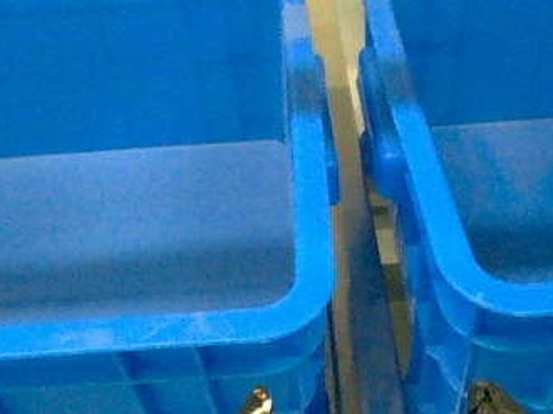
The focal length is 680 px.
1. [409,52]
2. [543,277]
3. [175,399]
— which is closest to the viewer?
[175,399]

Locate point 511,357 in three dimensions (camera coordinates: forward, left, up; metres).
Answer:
(0.258, -0.093, -0.060)

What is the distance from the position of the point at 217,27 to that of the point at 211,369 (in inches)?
11.83

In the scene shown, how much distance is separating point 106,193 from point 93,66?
0.310ft

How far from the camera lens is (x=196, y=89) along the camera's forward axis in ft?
1.71

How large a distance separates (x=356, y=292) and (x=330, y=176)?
0.11 meters

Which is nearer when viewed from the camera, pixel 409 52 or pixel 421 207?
pixel 421 207

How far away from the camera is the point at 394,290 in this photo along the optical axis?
435mm

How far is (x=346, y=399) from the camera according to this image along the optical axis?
36.2 centimetres

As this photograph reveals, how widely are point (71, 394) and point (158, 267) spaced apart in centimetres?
21.2

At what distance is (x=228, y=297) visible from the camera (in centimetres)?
45.0

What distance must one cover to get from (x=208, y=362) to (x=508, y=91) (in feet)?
1.24

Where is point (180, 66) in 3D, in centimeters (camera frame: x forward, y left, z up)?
(50.8, 7.0, 10.2)

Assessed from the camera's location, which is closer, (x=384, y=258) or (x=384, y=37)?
(x=384, y=37)

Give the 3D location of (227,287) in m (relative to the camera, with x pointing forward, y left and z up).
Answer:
(0.456, 0.033, -0.055)

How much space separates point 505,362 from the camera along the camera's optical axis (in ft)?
0.86

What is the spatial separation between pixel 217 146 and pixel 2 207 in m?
0.17

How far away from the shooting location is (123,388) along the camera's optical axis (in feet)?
0.85

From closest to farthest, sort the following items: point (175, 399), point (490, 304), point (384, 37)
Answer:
point (490, 304) → point (175, 399) → point (384, 37)

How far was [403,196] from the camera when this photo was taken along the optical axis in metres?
0.33

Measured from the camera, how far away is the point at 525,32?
19.51 inches

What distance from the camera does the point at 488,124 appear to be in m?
0.55

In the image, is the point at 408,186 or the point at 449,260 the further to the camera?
the point at 408,186
